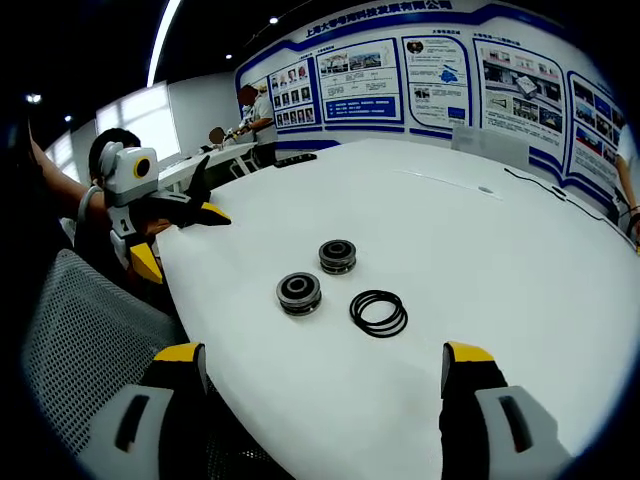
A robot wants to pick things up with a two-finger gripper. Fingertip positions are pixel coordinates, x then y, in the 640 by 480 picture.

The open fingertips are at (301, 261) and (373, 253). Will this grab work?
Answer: Yes

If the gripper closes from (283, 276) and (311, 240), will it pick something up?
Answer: No

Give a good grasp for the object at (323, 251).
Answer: [[311, 261], [364, 257]]

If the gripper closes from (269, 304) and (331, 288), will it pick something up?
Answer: Yes

